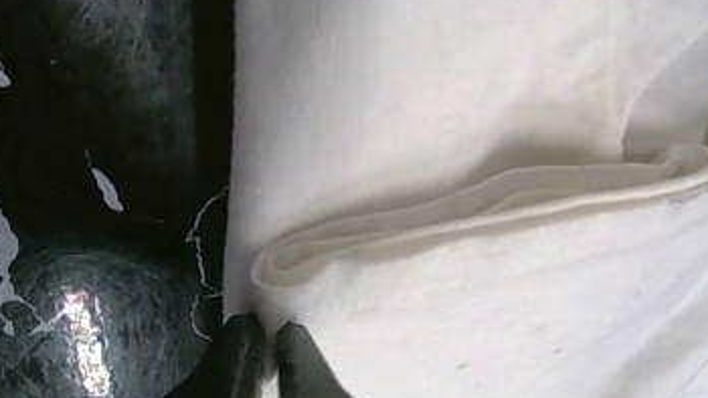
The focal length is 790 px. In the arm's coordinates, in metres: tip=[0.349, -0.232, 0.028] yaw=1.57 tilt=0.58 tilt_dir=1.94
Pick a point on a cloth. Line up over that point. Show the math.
Cloth: pixel (581, 63)
Where the gripper would land: (268, 338)
Error right in the image ≈ 0.076 m
Error up in the image ≈ 0.037 m
Image right, in the arm's axes = (cos(yaw), sin(yaw)) = (cos(1.57), sin(1.57)) = (0.001, 1.000)
Image up, in the arm's axes = (-sin(yaw), cos(yaw)) = (-1.000, 0.001)
Move = error right × image right + error up × image up = 0.076 × (0.001, 1.000) + 0.037 × (-1.000, 0.001) = (-0.037, 0.076) m
Target = tip + move = (0.349, -0.232) + (-0.037, 0.076) = (0.312, -0.156) m
Length of the move = √((-0.037)² + 0.076²) = 0.085 m
Lined up before the move (within 0.02 m)? 0.085 ≥ 0.02, so no
